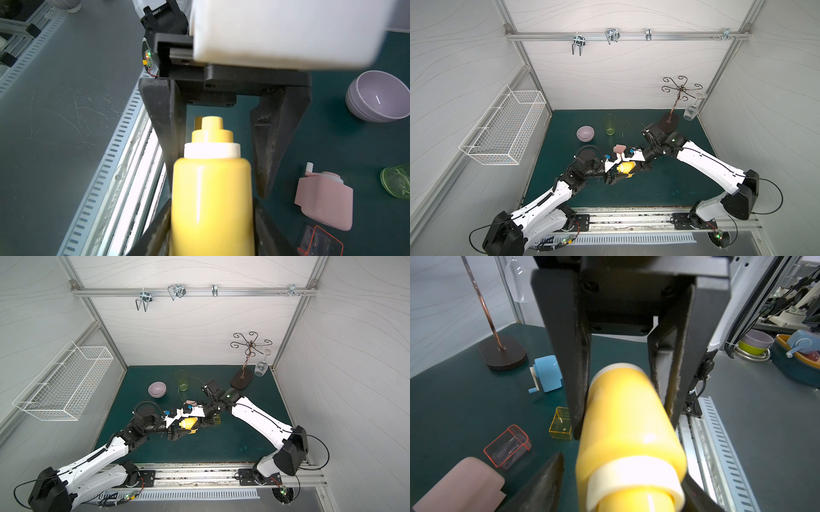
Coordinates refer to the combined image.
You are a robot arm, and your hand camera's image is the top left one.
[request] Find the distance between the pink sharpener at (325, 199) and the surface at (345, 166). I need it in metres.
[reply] 0.151 metres
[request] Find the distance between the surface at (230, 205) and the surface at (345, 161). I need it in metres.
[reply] 0.398 metres
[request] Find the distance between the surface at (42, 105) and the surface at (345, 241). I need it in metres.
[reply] 0.745 metres
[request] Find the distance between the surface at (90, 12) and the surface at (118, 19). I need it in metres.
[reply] 0.107 metres
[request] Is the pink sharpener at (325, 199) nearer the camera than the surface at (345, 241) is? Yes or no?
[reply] yes
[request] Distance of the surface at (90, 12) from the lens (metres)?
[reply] 0.501 metres
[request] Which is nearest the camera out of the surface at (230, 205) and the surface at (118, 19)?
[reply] the surface at (230, 205)
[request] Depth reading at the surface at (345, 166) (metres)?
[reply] 0.328 metres
